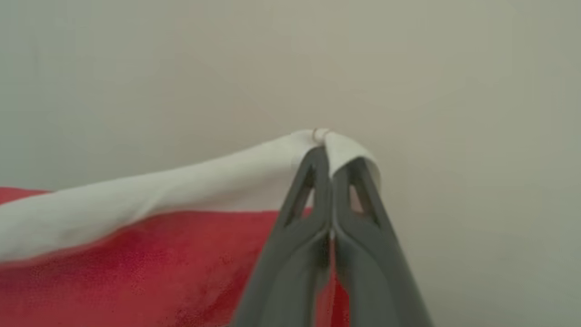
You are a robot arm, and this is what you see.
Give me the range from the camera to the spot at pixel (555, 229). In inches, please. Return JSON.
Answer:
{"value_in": 13.5}
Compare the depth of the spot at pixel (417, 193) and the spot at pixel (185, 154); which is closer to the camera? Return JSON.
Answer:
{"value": "spot at pixel (417, 193)"}
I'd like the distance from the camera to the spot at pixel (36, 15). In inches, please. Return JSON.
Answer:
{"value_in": 17.3}
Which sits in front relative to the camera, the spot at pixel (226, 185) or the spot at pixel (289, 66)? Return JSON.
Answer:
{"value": "spot at pixel (226, 185)"}
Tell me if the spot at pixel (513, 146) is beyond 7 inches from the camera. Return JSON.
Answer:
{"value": true}
